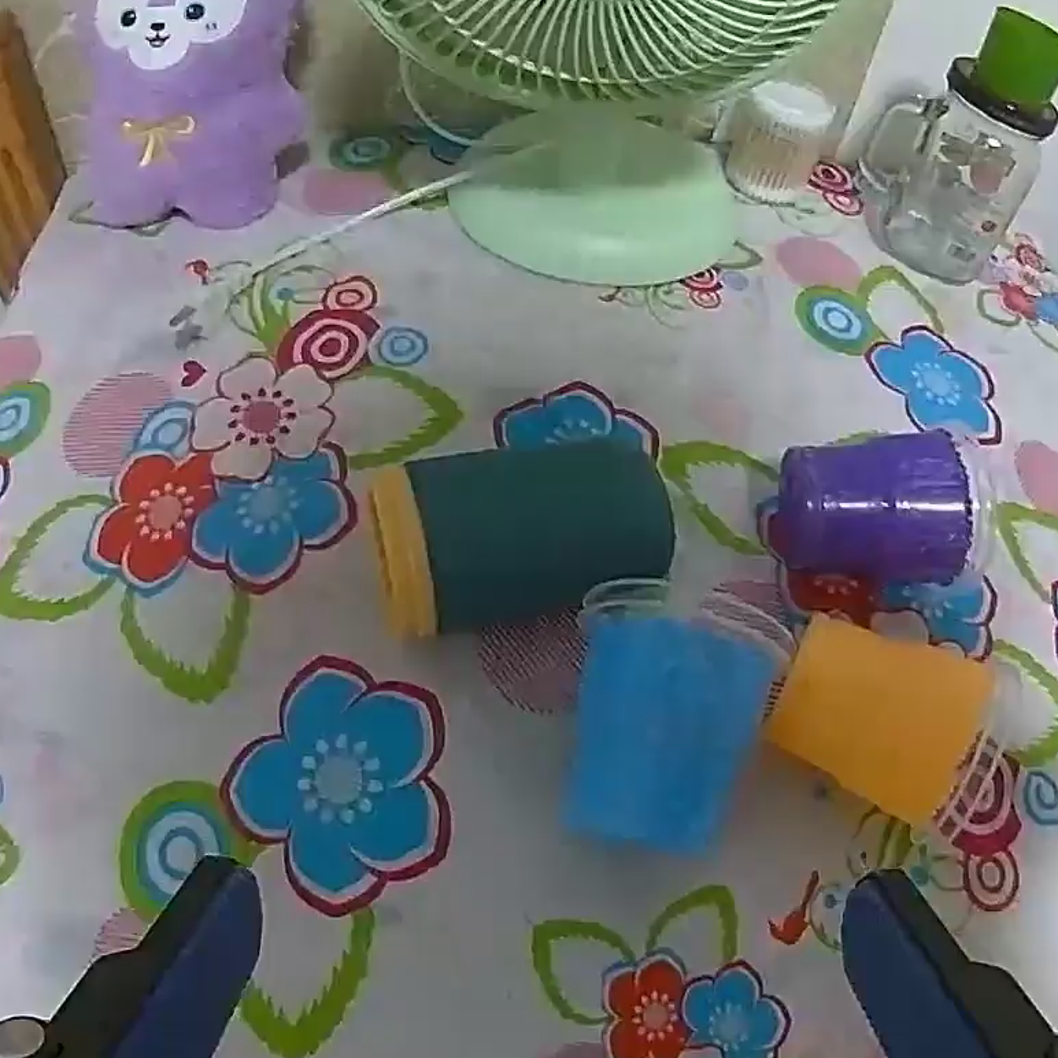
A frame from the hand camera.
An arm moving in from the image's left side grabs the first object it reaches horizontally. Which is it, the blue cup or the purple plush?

The purple plush.

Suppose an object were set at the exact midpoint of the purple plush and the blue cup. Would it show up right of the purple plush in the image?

Yes.

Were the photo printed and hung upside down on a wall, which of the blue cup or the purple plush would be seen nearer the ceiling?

The blue cup.

